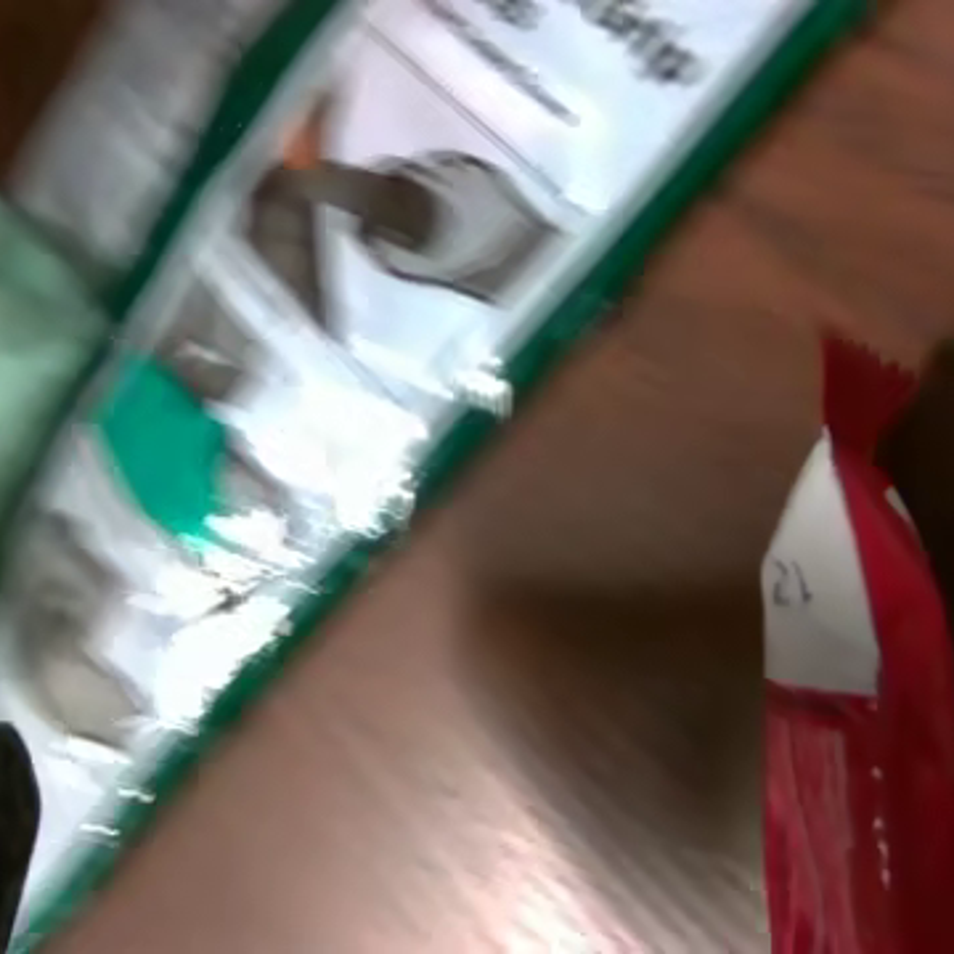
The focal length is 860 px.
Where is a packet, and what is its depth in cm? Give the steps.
Position in the image: (867, 785)
Opposite edges: (767, 655), (950, 643)
Span in pixels = √((950 − 767)² + (655 − 643)²) = 183 px
Physical span ≈ 1.6 cm
Depth = focal length × physical span ÷ span in pixels = 860 × 1.6 ÷ 183 = 7.5 cm
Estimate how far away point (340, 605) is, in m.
0.143
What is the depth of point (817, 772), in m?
0.078
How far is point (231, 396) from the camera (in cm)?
14.2
